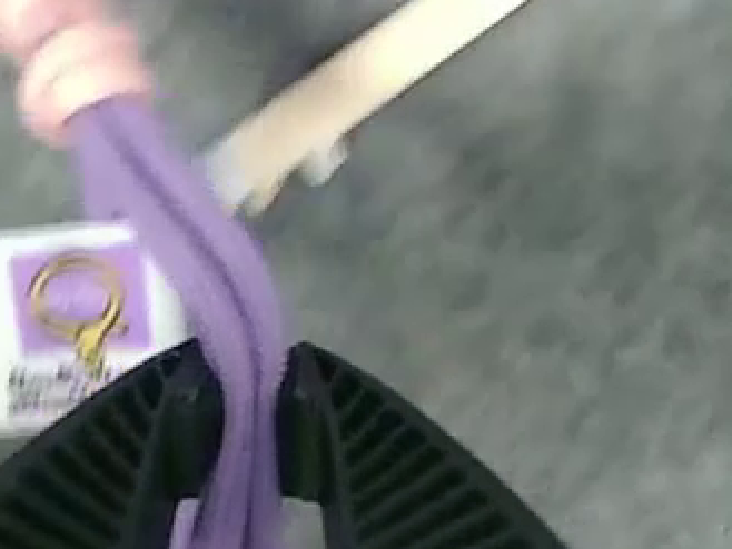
Operator: The spot at pixel (615, 343) — depth? I need it in cm. Answer in JSON.
Robot: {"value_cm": 21.6}
Operator: dist the spot at pixel (615, 343) to the spot at pixel (172, 30)? I need it in cm. Answer in JSON.
Robot: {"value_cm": 11.2}
Operator: Camera distance of the spot at pixel (721, 452)? I need it in cm. Answer in JSON.
Robot: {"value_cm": 22.9}
Operator: What is the depth value of the spot at pixel (659, 45)? I need it in cm. Answer in JSON.
Robot: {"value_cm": 19.5}
Operator: For the spot at pixel (708, 218) and the spot at pixel (172, 30), how much farther from the camera is the first? I need it in cm. Answer in JSON.
Robot: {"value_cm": 2.9}
Operator: Tell me: the spot at pixel (94, 541) or the spot at pixel (579, 252), which is nearer the camera? Answer in JSON.
Robot: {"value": "spot at pixel (94, 541)"}
Operator: In three-dimensional space, how far apart are the spot at pixel (708, 218) and the spot at pixel (659, 45)? I need it in cm. Answer in JSON.
Robot: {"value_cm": 3.8}
Operator: What is the true 3D distance from the spot at pixel (579, 252) to the spot at pixel (94, 541)? I need it in cm. Answer in JSON.
Robot: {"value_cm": 13.5}
